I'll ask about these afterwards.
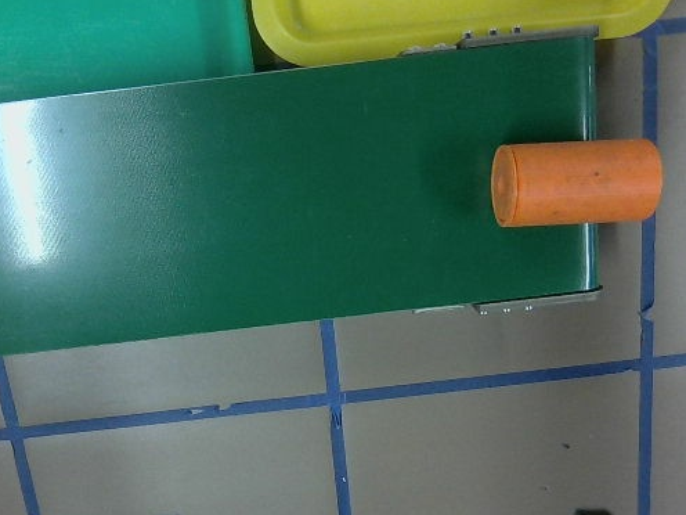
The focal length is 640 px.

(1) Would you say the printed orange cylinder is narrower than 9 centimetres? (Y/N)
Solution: Y.
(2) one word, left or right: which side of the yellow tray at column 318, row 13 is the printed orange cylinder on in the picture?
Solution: right
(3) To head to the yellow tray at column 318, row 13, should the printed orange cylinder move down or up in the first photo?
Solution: up
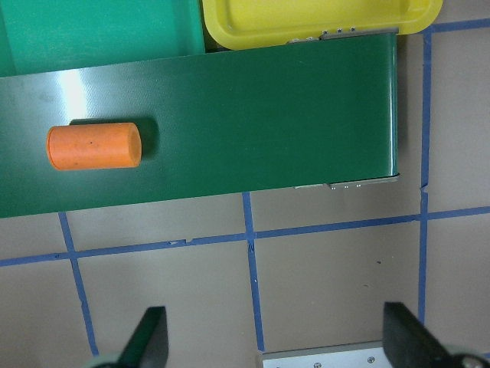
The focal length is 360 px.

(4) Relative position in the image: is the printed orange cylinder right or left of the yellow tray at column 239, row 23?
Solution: left
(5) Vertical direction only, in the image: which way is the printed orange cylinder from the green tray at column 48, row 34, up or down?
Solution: down
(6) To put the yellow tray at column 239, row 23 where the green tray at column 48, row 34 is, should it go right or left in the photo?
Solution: left
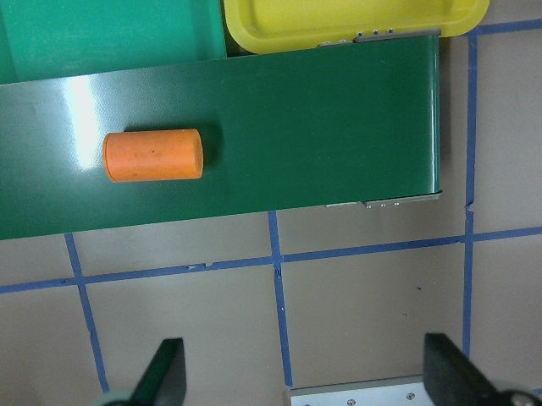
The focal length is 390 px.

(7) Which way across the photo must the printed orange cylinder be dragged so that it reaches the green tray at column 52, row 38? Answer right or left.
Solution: left
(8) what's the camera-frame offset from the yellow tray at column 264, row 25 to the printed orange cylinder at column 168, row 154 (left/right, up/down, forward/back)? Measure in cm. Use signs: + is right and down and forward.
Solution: -8.3, +14.6, -7.3
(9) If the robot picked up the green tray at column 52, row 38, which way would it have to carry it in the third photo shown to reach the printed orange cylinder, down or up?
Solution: down
